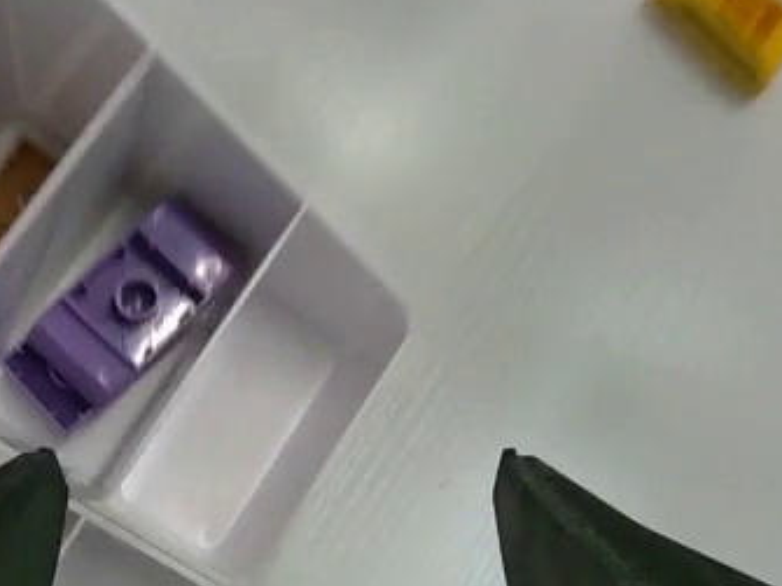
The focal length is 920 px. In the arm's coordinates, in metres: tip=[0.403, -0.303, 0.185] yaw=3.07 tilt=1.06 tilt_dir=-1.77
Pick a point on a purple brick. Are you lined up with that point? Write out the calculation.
Purple brick: pixel (122, 316)
Spot straight below the gripper: (187, 501)
Gap right in the picture ≈ -0.024 m
Gap up in the picture ≈ 0.053 m
Picture right, in the arm's axes = (cos(yaw), sin(yaw)) = (cos(3.07), sin(3.07)) = (-0.997, 0.072)
Picture up, in the arm's axes = (-sin(yaw), cos(yaw)) = (-0.072, -0.997)
Move = gap right × picture right + gap up × picture up = -0.024 × (-0.997, 0.072) + 0.053 × (-0.072, -0.997) = (0.020, -0.055) m
Target = tip + move = (0.403, -0.303) + (0.020, -0.055) = (0.423, -0.358) m
Distance to move = √(0.020² + (-0.055)²) = 0.059 m
Lined up (within 0.02 m)? 0.059 ≥ 0.02, so no
